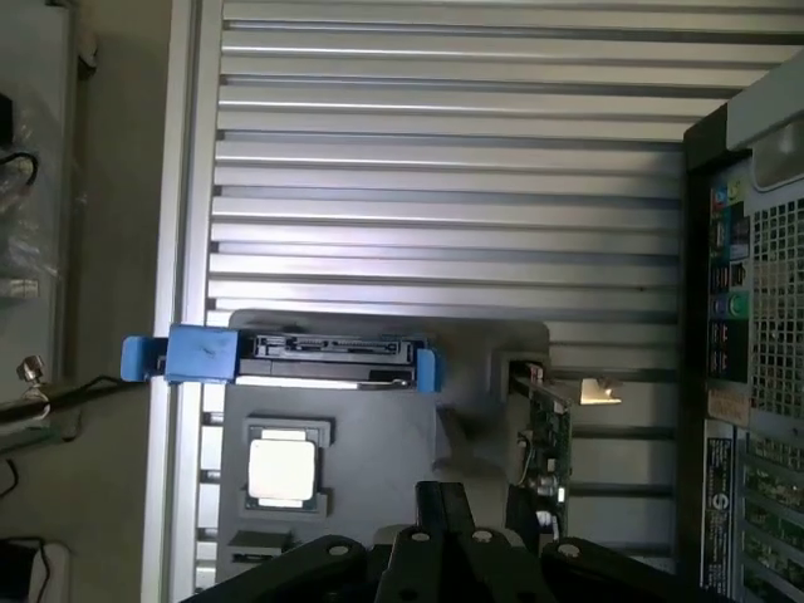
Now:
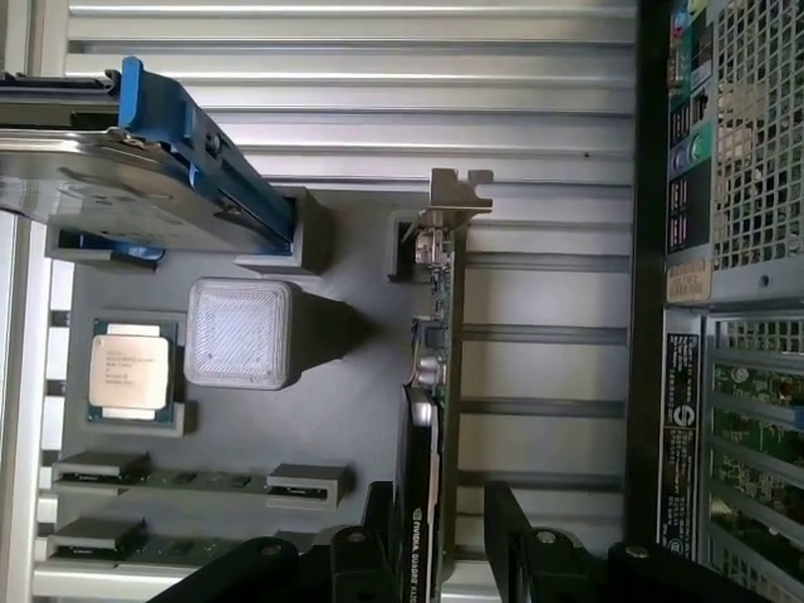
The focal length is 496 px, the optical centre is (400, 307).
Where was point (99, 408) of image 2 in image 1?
[256, 499]
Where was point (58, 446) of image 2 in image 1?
[214, 526]
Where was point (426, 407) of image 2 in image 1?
[547, 515]
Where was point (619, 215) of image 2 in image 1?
[668, 337]
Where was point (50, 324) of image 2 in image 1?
[203, 423]
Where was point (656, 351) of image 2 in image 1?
[699, 453]
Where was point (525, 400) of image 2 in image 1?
[593, 484]
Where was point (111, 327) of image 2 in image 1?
[265, 432]
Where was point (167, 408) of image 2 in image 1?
[312, 498]
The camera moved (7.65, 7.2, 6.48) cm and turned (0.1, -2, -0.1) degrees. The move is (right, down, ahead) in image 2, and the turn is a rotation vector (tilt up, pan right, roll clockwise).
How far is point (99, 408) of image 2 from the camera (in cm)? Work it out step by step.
Match in image 1: (256, 499)
Lens distortion: small
With the camera's turn undone = (256, 499) rotated by (-0.1, 2, 0.1) degrees = (274, 498)
Shift in x = 274 - 99 = 175 px
Pixels from centre = 274 - 400 = -126 px
Depth = (focal length * move right - pixels from centre * move ahead) / shift = (496 * 7.65 - (-126) * 6.48) / 175 = (3794.4 - (-816.48)) / 175 = 4610.88 / 175 = 26.3 cm
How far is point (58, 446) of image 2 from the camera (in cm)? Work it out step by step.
Match in image 1: (214, 526)
Lens distortion: small
With the camera's turn undone = (214, 526) rotated by (-0.1, 2, 0.1) degrees = (233, 524)
Shift in x = 233 - 58 = 175 px
Pixels from centre = 233 - 400 = -167 px
Depth = (focal length * move right - pixels from centre * move ahead) / shift = (496 * 7.65 - (-167) * 6.48) / 175 = (3794.4 - (-1082.16)) / 175 = 4876.56 / 175 = 27.9 cm
